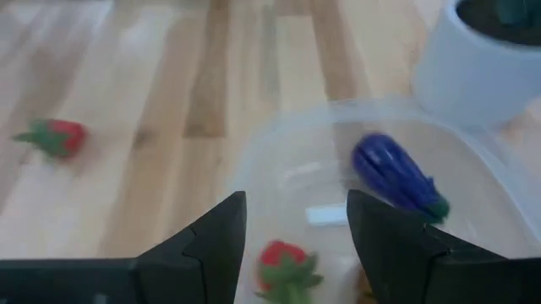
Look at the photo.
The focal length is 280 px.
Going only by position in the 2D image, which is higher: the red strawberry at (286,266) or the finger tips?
the finger tips

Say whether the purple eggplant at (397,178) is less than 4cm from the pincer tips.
no

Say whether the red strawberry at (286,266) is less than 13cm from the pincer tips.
yes

